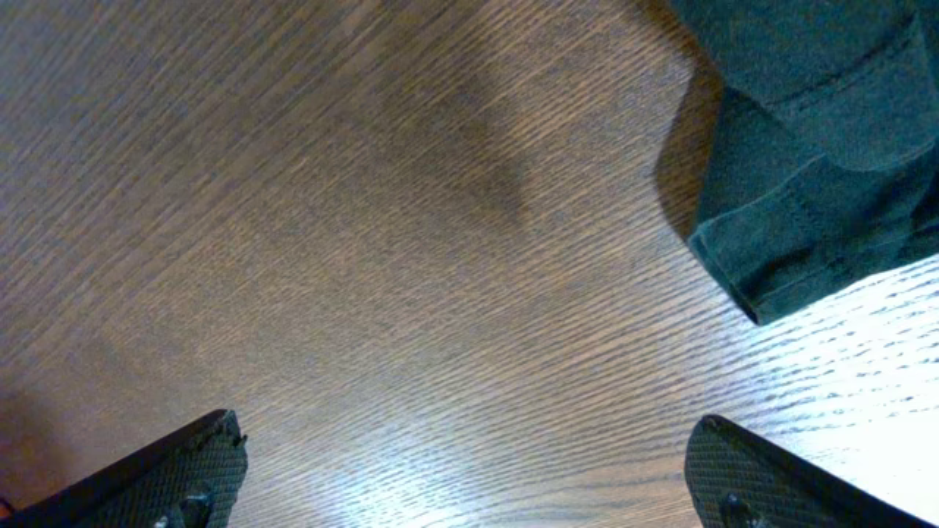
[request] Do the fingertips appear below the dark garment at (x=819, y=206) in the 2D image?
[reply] Yes.
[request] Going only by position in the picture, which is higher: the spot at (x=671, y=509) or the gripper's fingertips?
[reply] In the picture, the gripper's fingertips appear higher than the spot at (x=671, y=509).
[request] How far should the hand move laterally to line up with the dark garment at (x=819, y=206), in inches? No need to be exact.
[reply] For the dark garment at (x=819, y=206): 4 in right.
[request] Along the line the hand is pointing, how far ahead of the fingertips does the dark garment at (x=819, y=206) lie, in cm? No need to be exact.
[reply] The dark garment at (x=819, y=206) is 5 cm ahead.
